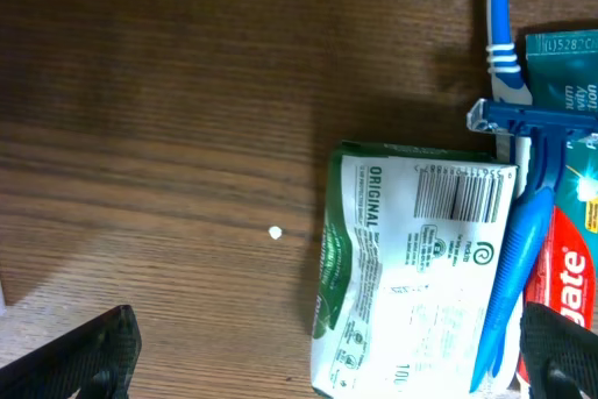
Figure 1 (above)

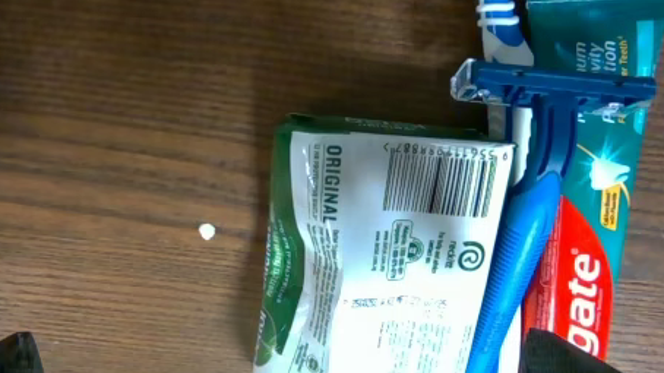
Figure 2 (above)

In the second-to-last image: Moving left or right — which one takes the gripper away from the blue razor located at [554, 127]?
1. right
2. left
2. left
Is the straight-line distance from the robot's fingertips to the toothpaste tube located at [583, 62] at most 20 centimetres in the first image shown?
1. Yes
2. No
1. Yes
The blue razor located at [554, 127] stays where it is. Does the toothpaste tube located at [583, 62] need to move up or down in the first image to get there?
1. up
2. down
2. down
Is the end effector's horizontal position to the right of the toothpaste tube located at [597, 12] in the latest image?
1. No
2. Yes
1. No
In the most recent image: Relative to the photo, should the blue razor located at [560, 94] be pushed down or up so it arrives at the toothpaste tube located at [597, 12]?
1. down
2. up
2. up
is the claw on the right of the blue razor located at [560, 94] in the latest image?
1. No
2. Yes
1. No
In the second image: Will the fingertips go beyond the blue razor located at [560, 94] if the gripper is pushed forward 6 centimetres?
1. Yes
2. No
1. Yes
